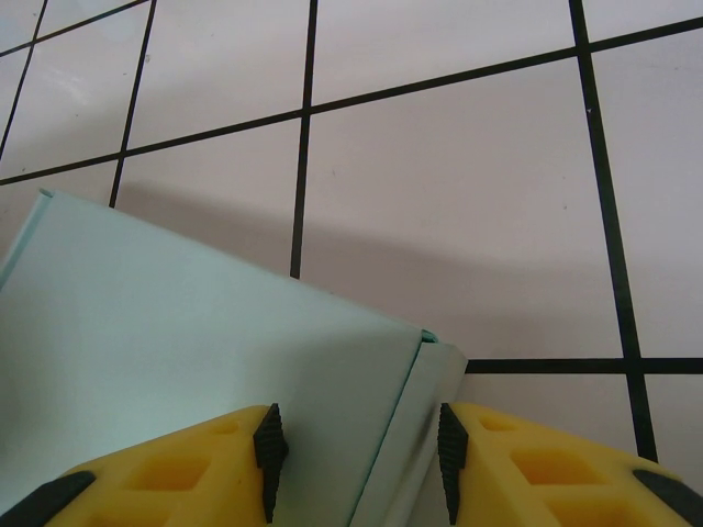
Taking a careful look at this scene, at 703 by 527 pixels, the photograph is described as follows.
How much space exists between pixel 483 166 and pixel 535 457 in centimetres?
9.6

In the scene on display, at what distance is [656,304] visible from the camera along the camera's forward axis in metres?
0.112

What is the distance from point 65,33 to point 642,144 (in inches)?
12.24

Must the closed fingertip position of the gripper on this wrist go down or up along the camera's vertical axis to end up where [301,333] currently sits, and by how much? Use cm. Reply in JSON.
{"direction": "up", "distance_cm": 1.9}

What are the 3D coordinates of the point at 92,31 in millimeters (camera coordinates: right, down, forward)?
(-151, -138, 250)

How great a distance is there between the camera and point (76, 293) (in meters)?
0.133

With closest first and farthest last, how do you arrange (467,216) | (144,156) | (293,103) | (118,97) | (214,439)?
(214,439), (467,216), (293,103), (144,156), (118,97)

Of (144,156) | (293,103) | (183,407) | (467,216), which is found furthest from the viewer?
(144,156)

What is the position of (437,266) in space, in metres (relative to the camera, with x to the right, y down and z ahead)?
(0.027, -0.001, 0.136)

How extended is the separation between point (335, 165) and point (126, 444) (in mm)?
111

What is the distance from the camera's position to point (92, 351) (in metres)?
0.124

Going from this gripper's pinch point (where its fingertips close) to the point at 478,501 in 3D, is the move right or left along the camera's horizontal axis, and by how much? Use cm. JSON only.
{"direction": "right", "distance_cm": 1.8}

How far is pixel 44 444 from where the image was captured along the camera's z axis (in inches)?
4.86

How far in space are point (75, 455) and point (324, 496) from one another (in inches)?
3.03

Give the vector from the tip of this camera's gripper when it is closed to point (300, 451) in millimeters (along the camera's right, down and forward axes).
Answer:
(-13, 5, 0)

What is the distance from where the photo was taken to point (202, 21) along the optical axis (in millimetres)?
216

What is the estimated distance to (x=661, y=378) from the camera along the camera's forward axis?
0.351 ft

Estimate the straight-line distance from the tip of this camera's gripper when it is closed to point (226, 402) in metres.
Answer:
0.033

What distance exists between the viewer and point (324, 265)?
15.1 cm

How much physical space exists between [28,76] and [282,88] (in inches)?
7.56

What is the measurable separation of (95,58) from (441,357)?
260mm

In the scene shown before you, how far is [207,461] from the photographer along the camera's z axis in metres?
0.069

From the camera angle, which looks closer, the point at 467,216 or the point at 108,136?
the point at 467,216

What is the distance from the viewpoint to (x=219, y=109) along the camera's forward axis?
19.3cm

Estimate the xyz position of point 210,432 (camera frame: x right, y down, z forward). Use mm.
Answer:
(-25, 29, 77)

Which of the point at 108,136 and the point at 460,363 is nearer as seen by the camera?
the point at 460,363

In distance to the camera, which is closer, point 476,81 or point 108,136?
point 476,81
